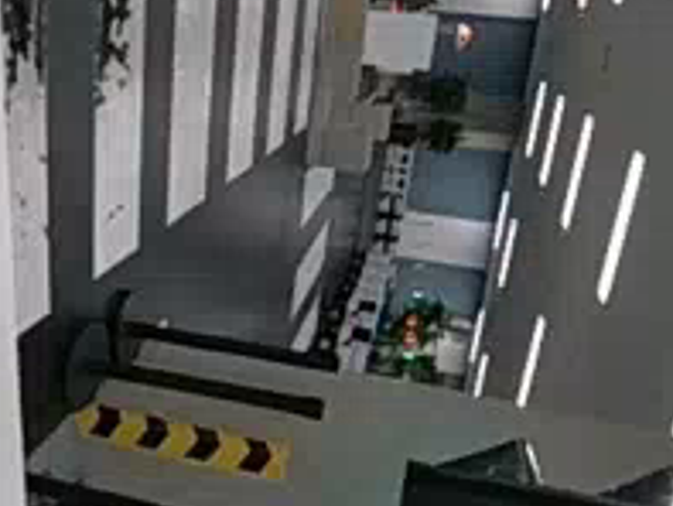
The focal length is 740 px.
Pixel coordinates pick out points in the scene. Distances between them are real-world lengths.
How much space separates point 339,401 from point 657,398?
8.790 feet

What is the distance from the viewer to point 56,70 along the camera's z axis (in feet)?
6.94

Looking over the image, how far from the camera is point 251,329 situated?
17.950 ft

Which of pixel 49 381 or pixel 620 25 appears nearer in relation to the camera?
pixel 49 381

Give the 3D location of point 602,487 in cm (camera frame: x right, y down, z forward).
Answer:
(90.8, 81.5, 268.8)

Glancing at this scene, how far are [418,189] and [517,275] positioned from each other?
14.935ft

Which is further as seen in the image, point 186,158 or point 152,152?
point 186,158

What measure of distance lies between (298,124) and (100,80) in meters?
3.74

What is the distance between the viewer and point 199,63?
3.41 meters

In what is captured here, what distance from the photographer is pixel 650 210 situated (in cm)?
571.1

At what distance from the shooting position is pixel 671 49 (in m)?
5.98

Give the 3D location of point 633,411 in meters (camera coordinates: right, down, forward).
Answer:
(1.944, 1.066, 5.215)

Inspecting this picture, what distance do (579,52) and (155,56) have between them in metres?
8.01

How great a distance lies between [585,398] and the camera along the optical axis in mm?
6450

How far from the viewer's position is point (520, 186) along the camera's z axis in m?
12.78

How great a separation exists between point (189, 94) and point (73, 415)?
154.4 cm

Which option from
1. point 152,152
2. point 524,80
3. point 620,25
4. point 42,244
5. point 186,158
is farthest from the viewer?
point 524,80

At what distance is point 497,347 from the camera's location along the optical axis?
1147.6 cm

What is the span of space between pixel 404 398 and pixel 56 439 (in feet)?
4.63

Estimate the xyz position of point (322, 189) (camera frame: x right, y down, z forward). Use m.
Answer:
(-0.177, -0.673, 8.055)

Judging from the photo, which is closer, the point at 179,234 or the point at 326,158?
the point at 179,234

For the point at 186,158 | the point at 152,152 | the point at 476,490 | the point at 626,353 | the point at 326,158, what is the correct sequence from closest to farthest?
the point at 476,490, the point at 152,152, the point at 186,158, the point at 626,353, the point at 326,158

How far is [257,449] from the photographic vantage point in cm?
252.3
